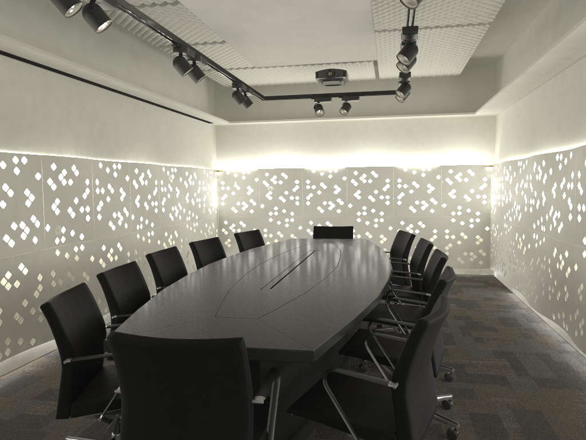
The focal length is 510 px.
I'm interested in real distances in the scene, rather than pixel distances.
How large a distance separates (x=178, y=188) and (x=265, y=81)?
1.80 metres

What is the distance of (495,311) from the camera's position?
4676mm

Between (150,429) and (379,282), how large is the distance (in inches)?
60.0

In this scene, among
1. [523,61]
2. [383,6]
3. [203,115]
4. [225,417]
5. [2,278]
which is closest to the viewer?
[225,417]

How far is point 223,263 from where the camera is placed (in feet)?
11.4

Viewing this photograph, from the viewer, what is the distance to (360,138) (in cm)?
672

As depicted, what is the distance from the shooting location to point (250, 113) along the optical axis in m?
6.98

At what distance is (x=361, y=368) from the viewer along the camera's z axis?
319 cm

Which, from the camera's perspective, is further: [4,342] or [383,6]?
[383,6]

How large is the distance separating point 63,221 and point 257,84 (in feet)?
11.7

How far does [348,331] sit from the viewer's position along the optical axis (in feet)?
6.32

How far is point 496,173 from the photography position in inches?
250

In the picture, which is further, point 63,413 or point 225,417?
point 63,413

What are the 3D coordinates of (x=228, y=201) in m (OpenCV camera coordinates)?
(-0.89, -0.25, 6.98)

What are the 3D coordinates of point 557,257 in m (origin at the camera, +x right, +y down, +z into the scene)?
(1.94, 0.27, 3.72)

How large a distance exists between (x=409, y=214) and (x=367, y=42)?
134 inches

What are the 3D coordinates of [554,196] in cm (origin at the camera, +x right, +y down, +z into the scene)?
(209, -19, 406)

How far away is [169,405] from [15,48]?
2582mm

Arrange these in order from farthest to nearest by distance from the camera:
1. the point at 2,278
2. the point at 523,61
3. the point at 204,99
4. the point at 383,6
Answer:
the point at 204,99 → the point at 523,61 → the point at 383,6 → the point at 2,278

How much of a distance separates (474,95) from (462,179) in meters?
1.07

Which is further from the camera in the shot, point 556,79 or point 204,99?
point 204,99

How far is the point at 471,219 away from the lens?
652cm

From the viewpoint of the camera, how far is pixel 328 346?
1.73 meters
